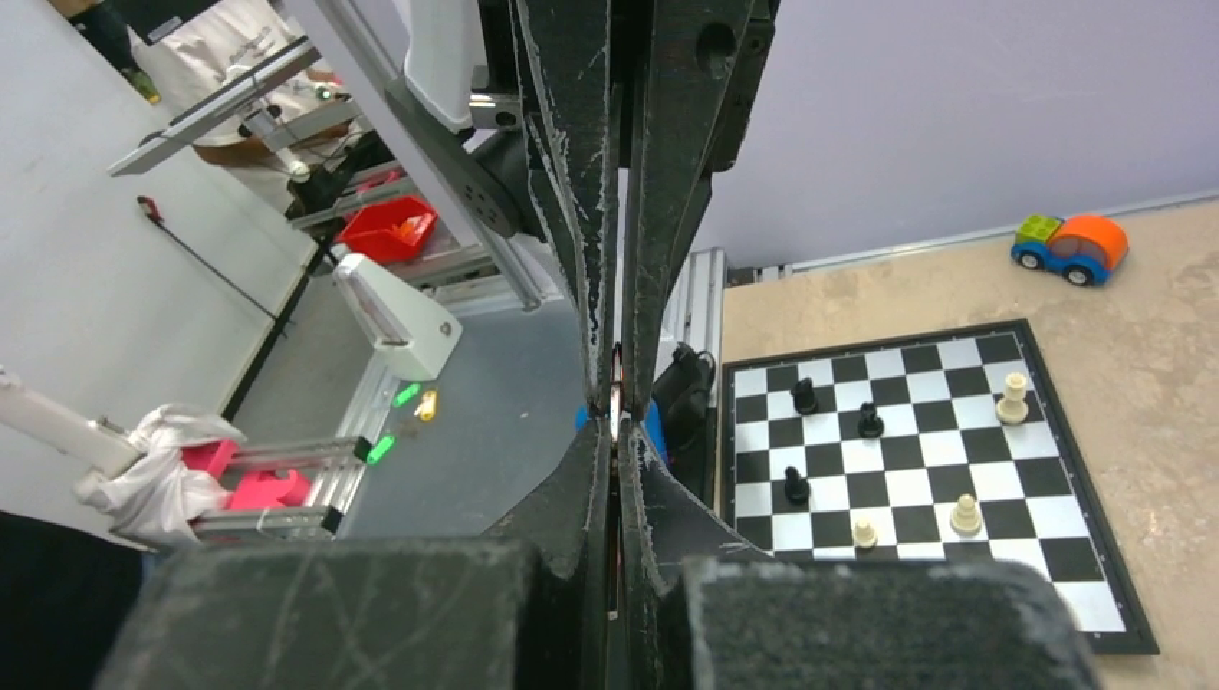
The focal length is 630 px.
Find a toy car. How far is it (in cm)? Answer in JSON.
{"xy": [1077, 247], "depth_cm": 63.9}
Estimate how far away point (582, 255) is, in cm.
13.4
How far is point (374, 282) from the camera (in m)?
0.842
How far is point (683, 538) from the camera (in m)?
0.078
